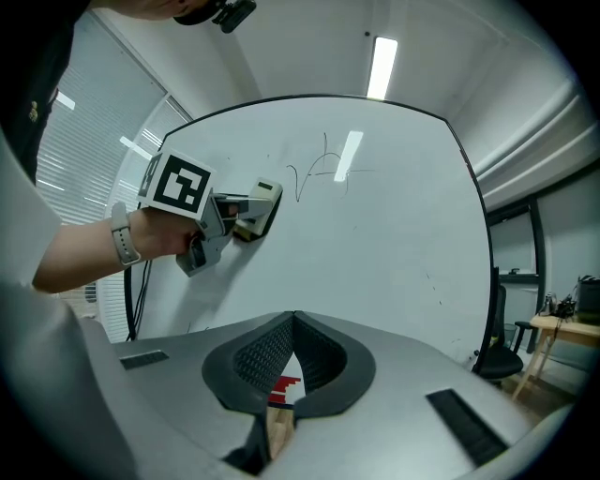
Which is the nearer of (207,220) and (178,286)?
(207,220)

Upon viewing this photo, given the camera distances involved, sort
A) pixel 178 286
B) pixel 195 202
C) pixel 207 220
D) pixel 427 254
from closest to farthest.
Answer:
pixel 195 202 → pixel 207 220 → pixel 427 254 → pixel 178 286

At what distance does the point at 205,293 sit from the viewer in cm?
27.8

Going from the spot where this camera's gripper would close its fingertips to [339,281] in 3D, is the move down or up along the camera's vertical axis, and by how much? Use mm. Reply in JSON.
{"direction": "down", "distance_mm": 30}

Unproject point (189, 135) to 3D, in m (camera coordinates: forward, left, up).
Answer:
(0.376, 0.405, 0.383)

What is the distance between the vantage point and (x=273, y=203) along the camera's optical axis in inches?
10.42

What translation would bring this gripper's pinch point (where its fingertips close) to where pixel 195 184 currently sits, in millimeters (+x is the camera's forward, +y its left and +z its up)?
(18, 102, 111)

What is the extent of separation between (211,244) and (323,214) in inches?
8.33

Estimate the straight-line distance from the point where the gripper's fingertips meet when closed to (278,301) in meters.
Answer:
0.18

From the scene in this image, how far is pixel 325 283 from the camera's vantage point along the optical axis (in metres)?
0.26

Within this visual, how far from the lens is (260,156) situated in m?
0.32

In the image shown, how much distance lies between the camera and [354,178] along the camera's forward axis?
0.29m

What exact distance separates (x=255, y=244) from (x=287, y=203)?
0.11 meters

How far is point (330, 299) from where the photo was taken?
25.8cm

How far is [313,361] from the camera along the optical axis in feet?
0.26

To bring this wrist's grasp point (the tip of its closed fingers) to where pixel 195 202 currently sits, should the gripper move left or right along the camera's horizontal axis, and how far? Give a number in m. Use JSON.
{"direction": "left", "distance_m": 0.104}

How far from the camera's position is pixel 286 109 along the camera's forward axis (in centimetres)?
34.8

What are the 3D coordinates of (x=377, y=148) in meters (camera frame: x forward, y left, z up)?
(0.302, -0.202, 0.233)

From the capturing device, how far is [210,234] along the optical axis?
0.538 ft

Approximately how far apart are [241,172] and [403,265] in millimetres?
429

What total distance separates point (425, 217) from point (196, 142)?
705 millimetres

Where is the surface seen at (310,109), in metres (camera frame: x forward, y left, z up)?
(0.340, -0.035, 0.393)

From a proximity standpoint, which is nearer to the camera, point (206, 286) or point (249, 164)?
point (206, 286)

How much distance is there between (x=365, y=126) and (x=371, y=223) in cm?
29.2

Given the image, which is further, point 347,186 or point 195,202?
point 347,186

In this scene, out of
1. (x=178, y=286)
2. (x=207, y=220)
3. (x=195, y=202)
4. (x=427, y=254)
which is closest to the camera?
(x=195, y=202)

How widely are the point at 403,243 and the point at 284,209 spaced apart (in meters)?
0.27
